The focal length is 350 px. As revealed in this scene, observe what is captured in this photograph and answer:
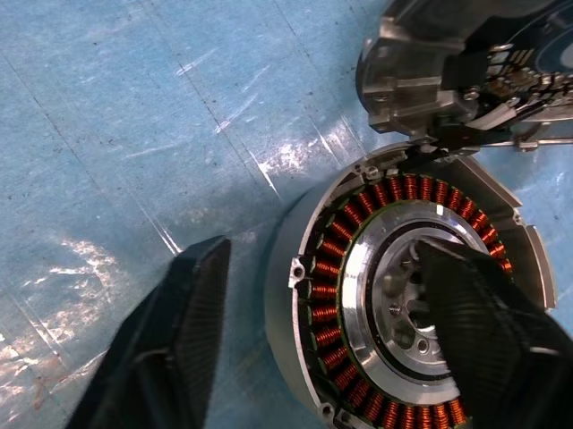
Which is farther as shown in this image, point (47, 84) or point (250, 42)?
point (250, 42)

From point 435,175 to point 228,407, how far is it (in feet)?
0.34

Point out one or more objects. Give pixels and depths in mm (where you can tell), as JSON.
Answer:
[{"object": "dark ring", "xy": [368, 308]}, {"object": "motor housing", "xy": [295, 332], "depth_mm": 87}]

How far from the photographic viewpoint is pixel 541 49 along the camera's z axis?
0.09 meters

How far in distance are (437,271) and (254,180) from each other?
65 millimetres

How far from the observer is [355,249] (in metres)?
0.10

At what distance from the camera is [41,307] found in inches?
3.86

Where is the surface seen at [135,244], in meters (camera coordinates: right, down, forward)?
(-0.045, 0.009, 0.108)

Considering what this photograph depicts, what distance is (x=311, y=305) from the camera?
9.8 centimetres

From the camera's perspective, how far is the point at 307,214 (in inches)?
3.95

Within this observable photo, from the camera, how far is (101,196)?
0.348ft

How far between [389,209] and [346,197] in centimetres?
1.4

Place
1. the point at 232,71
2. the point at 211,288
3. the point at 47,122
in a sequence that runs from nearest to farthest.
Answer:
the point at 211,288 → the point at 47,122 → the point at 232,71

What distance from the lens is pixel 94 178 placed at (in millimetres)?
106

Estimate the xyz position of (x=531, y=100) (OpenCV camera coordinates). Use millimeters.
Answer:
(70, -32, 97)

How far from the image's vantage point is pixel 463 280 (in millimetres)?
78

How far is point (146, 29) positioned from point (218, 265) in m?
0.08
